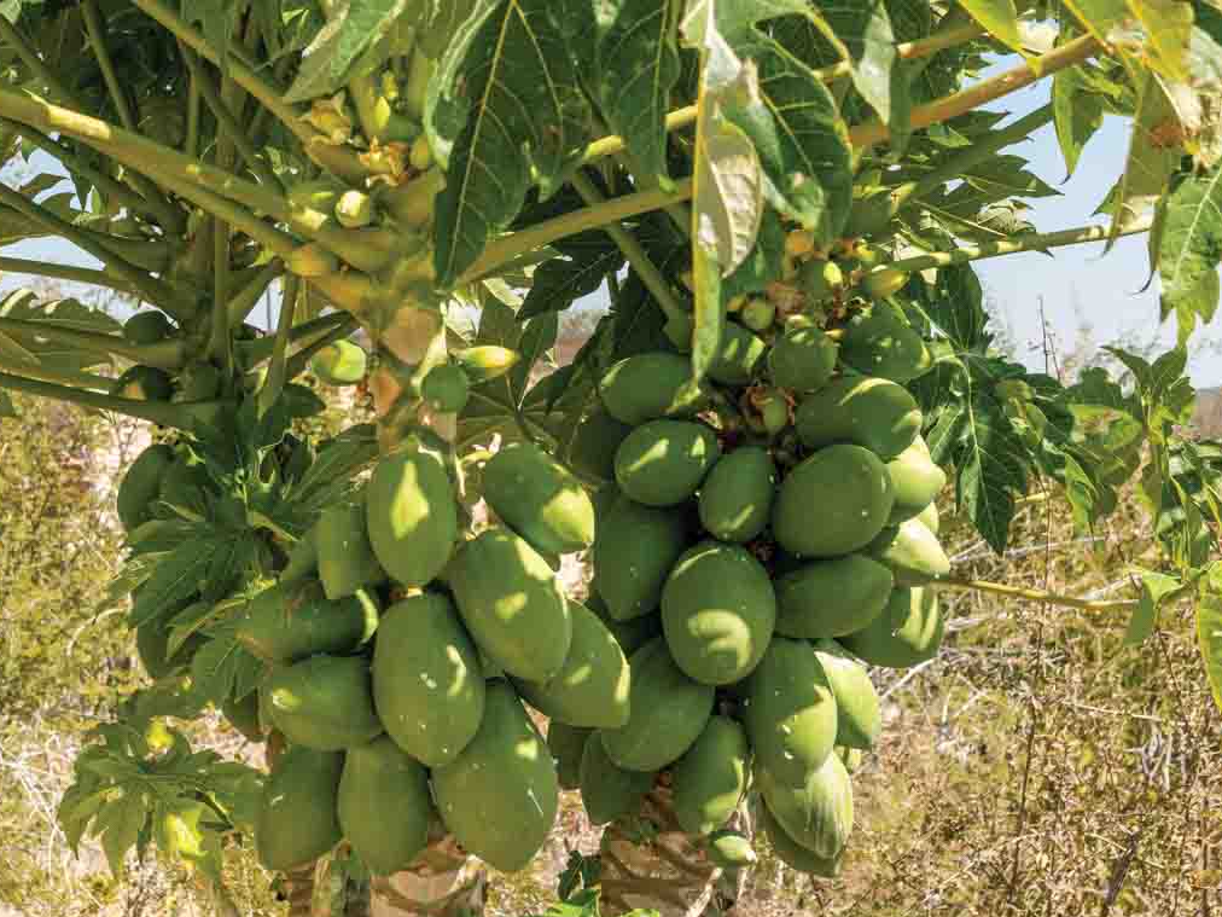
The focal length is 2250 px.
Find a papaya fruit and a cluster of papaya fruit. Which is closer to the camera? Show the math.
Papaya fruit: at (500, 785), depth ≈ 208.0 cm
Cluster of papaya fruit: at (766, 556), depth ≈ 234.1 cm
Comparison: 208.0 < 234.1
Closer: papaya fruit
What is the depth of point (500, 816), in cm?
208.7
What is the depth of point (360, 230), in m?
2.21
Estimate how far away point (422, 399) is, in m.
2.21
